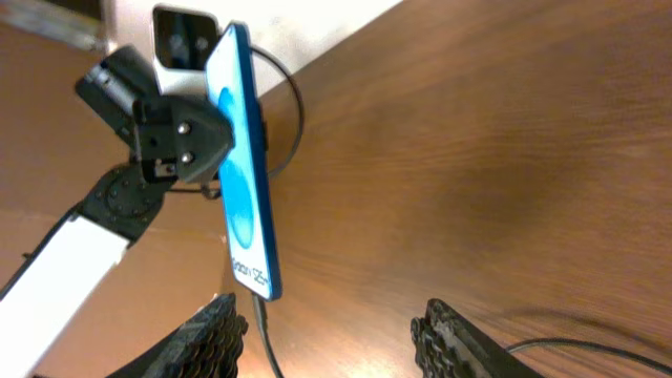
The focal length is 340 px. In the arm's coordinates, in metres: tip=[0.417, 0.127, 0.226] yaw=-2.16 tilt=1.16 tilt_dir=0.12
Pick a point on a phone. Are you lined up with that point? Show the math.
Phone: at (229, 77)
Going straight down, the gripper lands at: (637, 311)
Offset right in the picture ≈ -0.086 m
Offset up in the picture ≈ 0.127 m
Picture right, in the arm's axes = (cos(yaw), sin(yaw)) = (cos(-2.16), sin(-2.16)) = (-0.556, -0.831)
Picture up, in the arm's axes = (-sin(yaw), cos(yaw)) = (0.831, -0.556)
Move = offset right · picture right + offset up · picture up = -0.086 · (-0.556, -0.831) + 0.127 · (0.831, -0.556) = (0.153, 0.001) m
New position = tip + move = (0.417, 0.127) + (0.153, 0.001) = (0.570, 0.128) m
Distance to move = √(0.153² + 0.001²) = 0.153 m
Lined up (within 0.02 m)? 0.153 ≥ 0.02, so no
